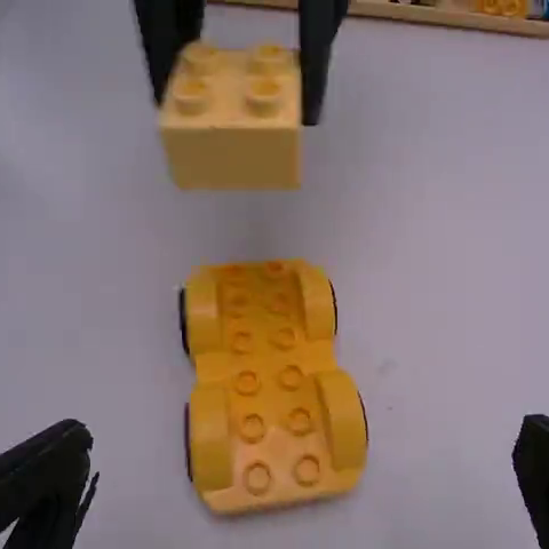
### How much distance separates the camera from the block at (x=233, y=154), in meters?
From where the picture was taken, the block at (x=233, y=154) is about 0.104m away.

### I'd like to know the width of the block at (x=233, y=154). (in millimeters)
A grasp on the block at (x=233, y=154) requires a jaw opening of about 32mm.

